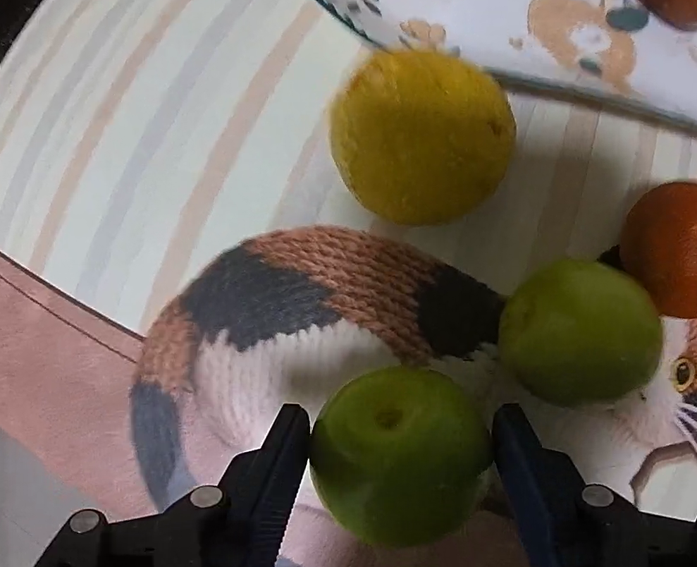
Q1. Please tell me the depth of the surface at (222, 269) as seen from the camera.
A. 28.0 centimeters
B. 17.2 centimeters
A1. B

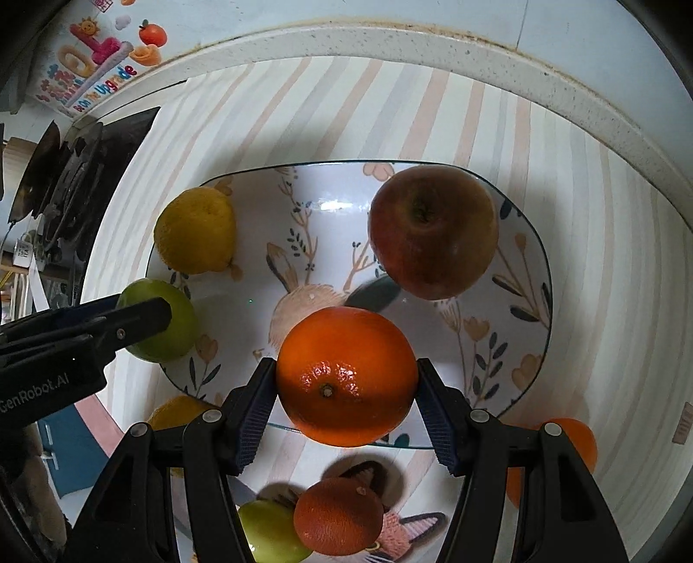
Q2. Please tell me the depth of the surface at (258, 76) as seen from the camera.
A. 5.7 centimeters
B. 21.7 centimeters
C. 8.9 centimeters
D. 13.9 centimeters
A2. B

